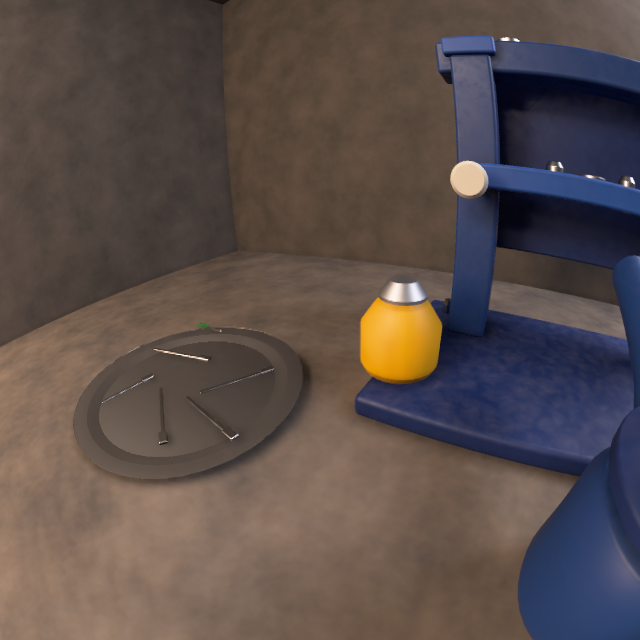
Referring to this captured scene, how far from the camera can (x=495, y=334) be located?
3.431 feet

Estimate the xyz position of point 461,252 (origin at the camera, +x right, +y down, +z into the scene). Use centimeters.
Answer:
(47.8, -22.8, 95.3)

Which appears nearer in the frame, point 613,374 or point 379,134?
point 613,374

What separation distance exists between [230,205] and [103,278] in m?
1.477

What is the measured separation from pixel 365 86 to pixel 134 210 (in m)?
2.023

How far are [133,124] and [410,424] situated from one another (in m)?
2.766

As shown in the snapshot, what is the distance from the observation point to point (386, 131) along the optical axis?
1.852 metres

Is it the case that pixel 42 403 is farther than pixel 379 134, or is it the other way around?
pixel 379 134

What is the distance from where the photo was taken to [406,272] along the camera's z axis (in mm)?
2059

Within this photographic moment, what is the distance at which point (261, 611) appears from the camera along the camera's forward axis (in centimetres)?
35.4

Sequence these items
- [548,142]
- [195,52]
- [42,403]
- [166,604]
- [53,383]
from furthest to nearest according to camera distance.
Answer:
[195,52], [53,383], [42,403], [548,142], [166,604]

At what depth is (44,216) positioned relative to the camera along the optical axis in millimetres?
1469

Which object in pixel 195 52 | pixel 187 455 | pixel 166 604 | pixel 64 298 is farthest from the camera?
pixel 195 52

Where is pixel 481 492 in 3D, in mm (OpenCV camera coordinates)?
(357, 382, 545)

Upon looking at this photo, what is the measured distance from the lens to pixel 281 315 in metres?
1.501

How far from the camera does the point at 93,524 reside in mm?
467

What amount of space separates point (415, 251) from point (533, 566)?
206.3cm

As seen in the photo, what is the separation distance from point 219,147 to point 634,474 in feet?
10.944

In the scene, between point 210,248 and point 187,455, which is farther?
point 210,248

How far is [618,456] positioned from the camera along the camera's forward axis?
7.74 inches

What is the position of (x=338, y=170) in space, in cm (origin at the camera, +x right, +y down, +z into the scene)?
(14.2, -114.7, 218.0)

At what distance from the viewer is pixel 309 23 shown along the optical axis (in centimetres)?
170.1

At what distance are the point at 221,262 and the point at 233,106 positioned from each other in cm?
158.5
